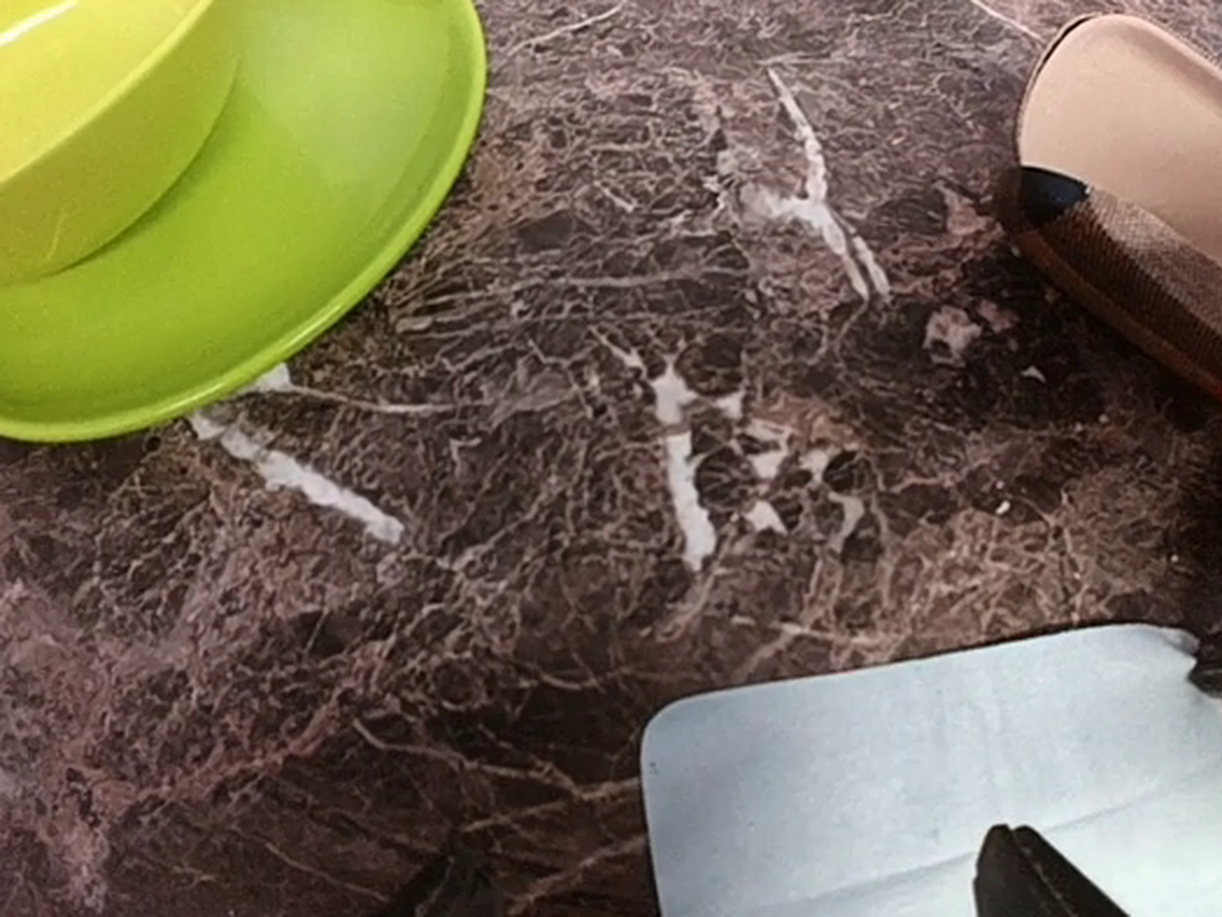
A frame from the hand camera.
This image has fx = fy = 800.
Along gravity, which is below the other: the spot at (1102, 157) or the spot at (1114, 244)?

The spot at (1102, 157) is lower.

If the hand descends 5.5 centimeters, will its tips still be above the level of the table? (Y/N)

N

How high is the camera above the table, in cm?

It's 14.0 centimeters up.

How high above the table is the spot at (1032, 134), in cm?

It's 1.8 centimeters up.

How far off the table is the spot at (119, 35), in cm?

It's 1.9 centimeters up.

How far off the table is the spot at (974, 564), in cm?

It's 0.0 centimeters up.

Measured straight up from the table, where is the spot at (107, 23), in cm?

It's 2.0 centimeters up.

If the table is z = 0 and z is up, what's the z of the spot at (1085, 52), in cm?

Its height is 3.7 centimeters.

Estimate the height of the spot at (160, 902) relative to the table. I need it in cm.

Its height is 0.0 centimeters.

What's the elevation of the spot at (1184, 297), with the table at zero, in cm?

Its height is 4.8 centimeters.

